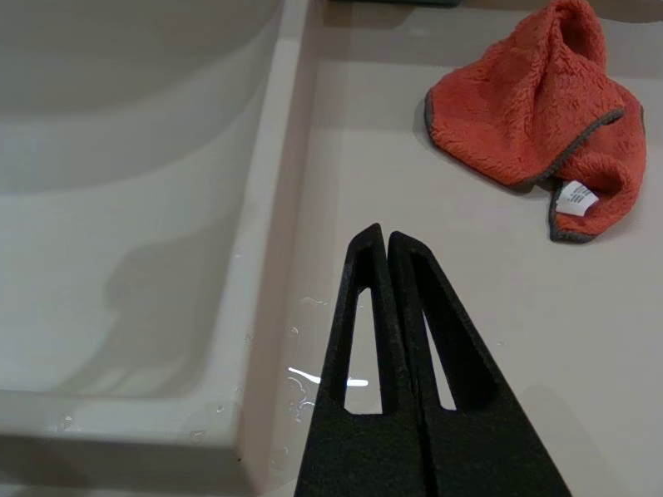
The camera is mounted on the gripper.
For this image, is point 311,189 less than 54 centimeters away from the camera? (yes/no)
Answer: yes
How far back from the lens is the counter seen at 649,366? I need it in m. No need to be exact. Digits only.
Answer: 0.25
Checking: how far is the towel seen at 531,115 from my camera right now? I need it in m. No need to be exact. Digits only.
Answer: 0.30
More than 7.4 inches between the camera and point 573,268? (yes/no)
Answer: yes
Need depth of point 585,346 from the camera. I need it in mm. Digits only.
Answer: 252
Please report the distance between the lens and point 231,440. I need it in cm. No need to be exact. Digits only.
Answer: 18
